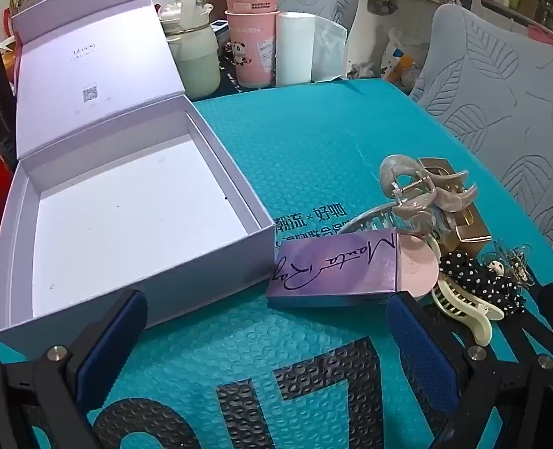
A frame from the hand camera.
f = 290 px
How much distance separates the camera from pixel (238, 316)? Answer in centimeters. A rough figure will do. approx. 20 centimeters
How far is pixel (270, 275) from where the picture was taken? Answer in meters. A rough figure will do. approx. 0.21 meters
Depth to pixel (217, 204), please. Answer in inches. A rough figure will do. approx. 10 inches
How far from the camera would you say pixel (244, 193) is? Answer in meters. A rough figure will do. approx. 0.22 meters
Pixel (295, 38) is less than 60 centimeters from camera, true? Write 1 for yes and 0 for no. 1
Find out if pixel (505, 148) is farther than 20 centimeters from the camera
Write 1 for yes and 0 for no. 1
